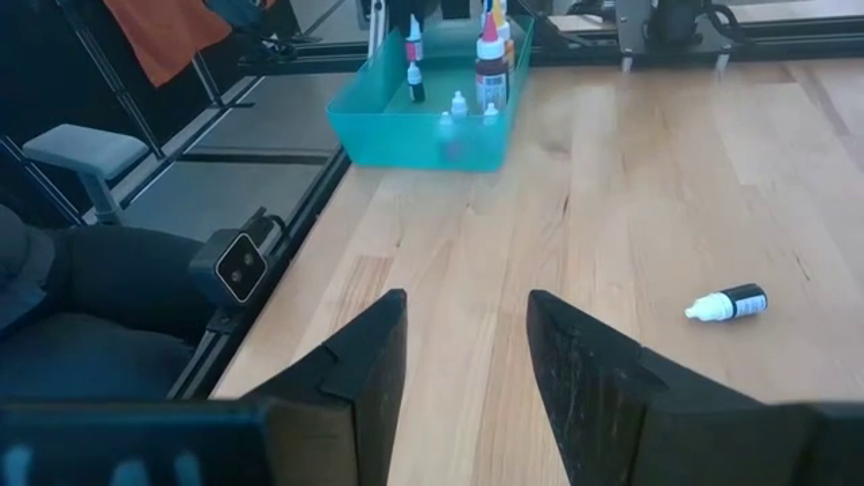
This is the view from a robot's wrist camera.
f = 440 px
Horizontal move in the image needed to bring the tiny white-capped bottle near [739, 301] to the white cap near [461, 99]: left.
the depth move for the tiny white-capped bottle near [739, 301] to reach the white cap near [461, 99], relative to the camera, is farther
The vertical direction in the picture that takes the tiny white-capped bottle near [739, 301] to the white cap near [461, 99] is up.
